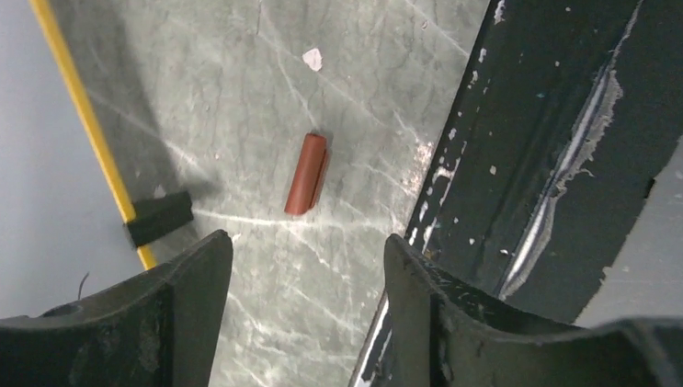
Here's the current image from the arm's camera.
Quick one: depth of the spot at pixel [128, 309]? Looks like 2.9 inches.
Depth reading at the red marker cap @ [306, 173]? Around 7.8 inches.
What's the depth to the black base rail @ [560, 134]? Approximately 8.0 inches.
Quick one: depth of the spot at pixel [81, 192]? Roughly 6.4 inches from the viewpoint.
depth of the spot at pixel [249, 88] It's about 7.5 inches away.
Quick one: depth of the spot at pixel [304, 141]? It's about 7.7 inches away.
